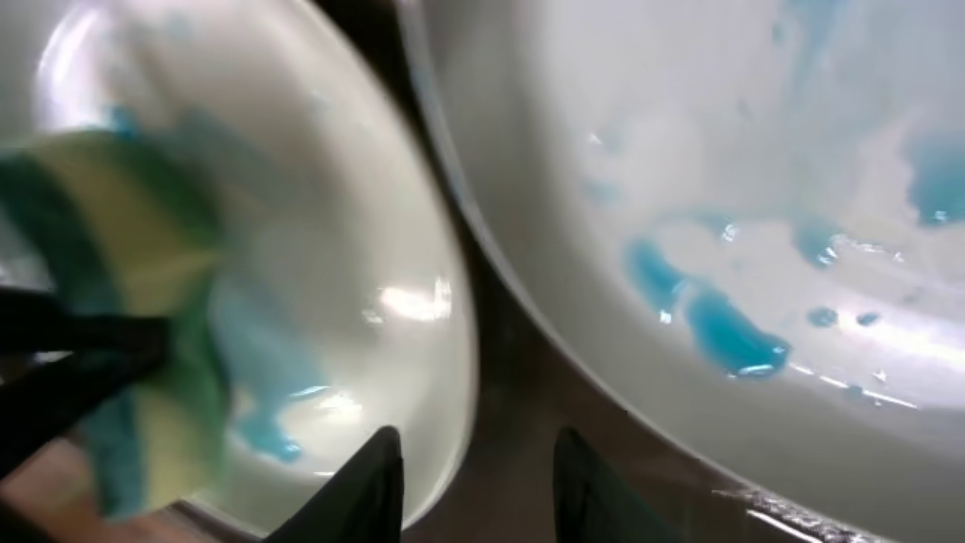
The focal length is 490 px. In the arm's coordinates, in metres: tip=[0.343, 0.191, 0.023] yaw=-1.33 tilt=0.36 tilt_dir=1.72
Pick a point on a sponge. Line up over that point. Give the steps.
Sponge: pixel (109, 208)
Spot straight below the gripper: (523, 361)
Offset right in the picture ≈ -0.107 m
Offset up in the picture ≈ 0.034 m
Picture right, in the arm's axes = (cos(yaw), sin(yaw)) = (cos(-1.33), sin(-1.33)) = (0.238, -0.971)
Picture up, in the arm's axes = (-sin(yaw), cos(yaw)) = (0.971, 0.238)
Move = offset right * picture right + offset up * picture up = -0.107 * (0.238, -0.971) + 0.034 * (0.971, 0.238) = (0.008, 0.112) m
Target = tip + move = (0.343, 0.191) + (0.008, 0.112) = (0.351, 0.303) m
Length of the move = sqrt(0.008^2 + 0.112^2) = 0.112 m
Lined up before moving (within 0.02 m)? 0.112 >= 0.02, so no
